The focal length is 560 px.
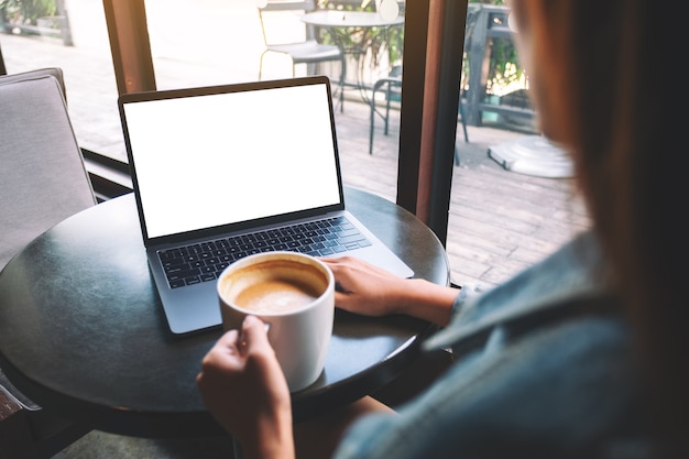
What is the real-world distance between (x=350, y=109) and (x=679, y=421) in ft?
11.4

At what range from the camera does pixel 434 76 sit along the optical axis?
134 cm

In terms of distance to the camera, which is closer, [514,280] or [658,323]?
[658,323]

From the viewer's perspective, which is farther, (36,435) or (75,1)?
(75,1)

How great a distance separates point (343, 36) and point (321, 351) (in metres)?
2.57

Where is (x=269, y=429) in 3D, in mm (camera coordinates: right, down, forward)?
(-74, 197, 550)

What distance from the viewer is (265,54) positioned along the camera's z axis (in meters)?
2.59

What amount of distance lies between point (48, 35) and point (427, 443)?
3.49m

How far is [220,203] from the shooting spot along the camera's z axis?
98 cm

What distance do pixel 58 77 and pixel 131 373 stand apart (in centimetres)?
115

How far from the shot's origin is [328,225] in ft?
3.34

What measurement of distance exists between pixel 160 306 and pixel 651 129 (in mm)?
693

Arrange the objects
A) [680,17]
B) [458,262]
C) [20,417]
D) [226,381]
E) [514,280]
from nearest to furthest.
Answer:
1. [680,17]
2. [514,280]
3. [226,381]
4. [20,417]
5. [458,262]

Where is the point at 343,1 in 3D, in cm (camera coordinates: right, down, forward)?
(0, -106, 259)

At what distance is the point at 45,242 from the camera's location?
1.01m

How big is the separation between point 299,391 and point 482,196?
2045 millimetres

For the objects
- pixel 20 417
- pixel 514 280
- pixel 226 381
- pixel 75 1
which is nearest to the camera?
pixel 514 280

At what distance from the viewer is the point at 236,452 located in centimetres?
76

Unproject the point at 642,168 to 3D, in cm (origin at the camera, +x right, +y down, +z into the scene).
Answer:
(15, -3, 29)

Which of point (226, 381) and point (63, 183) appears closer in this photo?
point (226, 381)

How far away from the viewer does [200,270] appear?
86 cm

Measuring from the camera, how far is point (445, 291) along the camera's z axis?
82 centimetres

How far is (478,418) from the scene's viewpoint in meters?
0.34
